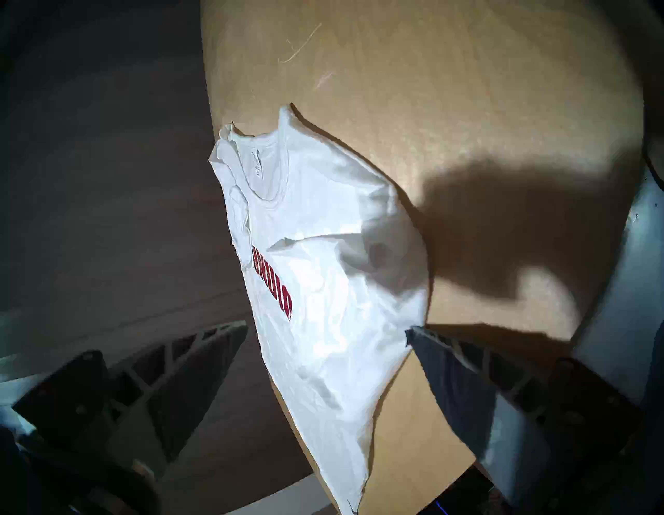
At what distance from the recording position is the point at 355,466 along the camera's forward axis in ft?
0.851

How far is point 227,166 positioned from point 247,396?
5.657ft

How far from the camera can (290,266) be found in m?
0.235

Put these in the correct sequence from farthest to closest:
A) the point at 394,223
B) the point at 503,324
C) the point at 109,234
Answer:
1. the point at 109,234
2. the point at 394,223
3. the point at 503,324

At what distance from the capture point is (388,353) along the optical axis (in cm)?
13.5

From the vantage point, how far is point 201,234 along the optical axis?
1058 millimetres

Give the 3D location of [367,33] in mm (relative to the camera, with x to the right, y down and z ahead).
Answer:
(16, -93, 93)

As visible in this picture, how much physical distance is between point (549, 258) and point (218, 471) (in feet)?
9.069

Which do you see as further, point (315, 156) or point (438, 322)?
point (315, 156)

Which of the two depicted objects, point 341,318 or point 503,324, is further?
point 341,318

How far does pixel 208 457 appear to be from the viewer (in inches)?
68.94

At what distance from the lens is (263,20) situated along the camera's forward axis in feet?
0.553

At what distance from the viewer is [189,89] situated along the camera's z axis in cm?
80.0

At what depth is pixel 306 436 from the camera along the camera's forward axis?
532 mm

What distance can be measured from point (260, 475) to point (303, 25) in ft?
9.720

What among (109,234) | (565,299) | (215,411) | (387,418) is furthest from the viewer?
(215,411)

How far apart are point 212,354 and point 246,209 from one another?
320mm

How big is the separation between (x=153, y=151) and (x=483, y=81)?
1076mm

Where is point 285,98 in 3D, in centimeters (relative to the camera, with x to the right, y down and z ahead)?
(-3.1, -11.4, 17.5)

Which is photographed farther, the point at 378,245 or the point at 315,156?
the point at 315,156

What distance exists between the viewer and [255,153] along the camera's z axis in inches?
10.29

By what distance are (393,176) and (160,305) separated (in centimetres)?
130.2

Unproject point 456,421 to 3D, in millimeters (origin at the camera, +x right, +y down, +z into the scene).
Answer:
(41, 53, 73)
